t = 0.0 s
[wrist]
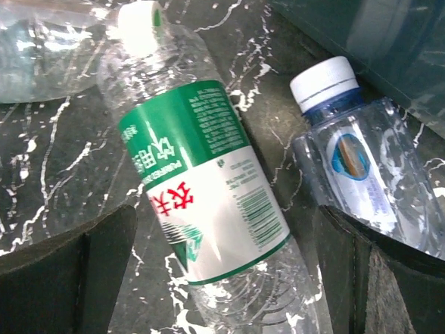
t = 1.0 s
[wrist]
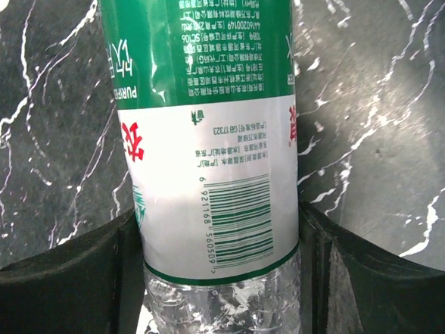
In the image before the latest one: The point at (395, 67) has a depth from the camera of 152 millimetres.
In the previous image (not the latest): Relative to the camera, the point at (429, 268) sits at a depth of 68 millimetres.
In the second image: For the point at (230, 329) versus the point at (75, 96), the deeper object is the point at (75, 96).
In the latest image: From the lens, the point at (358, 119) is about 139 millimetres away.
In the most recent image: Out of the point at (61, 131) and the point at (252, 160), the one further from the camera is the point at (61, 131).
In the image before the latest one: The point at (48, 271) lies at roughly 82 millimetres from the camera.
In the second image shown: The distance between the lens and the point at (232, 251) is 103 millimetres.
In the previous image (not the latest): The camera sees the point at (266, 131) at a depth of 207 millimetres.
